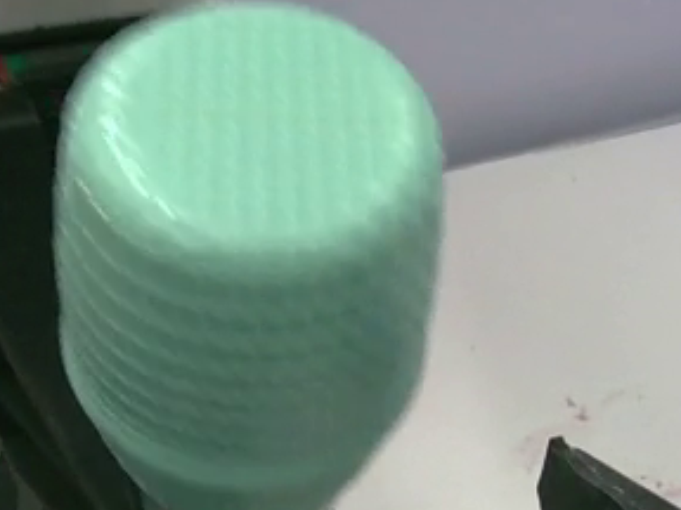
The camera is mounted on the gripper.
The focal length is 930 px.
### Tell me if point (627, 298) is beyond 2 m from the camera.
no

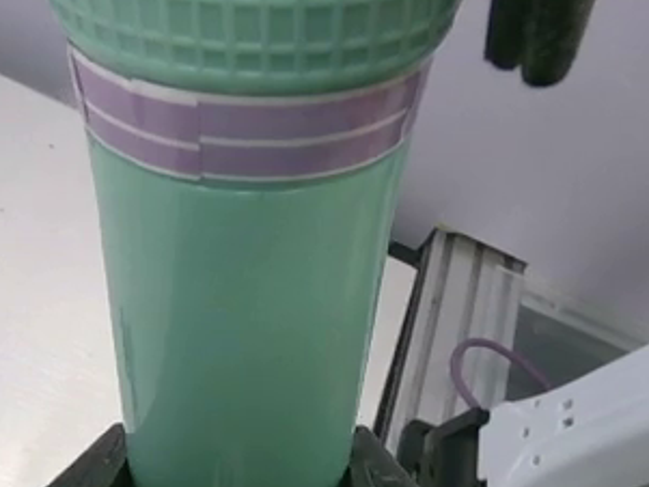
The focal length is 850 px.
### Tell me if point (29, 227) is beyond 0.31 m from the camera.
yes

